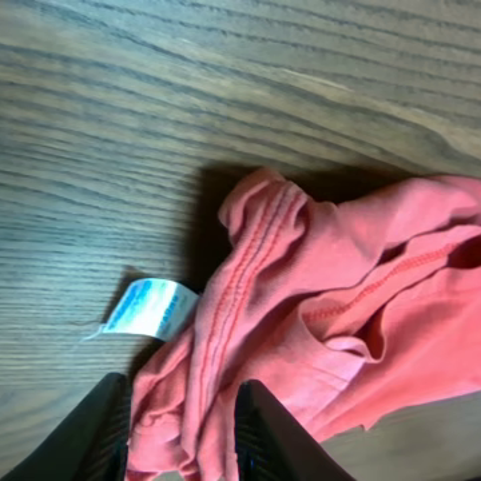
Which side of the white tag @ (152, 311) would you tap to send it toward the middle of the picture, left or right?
Left

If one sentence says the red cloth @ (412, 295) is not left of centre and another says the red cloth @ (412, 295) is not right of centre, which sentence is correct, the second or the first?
The first

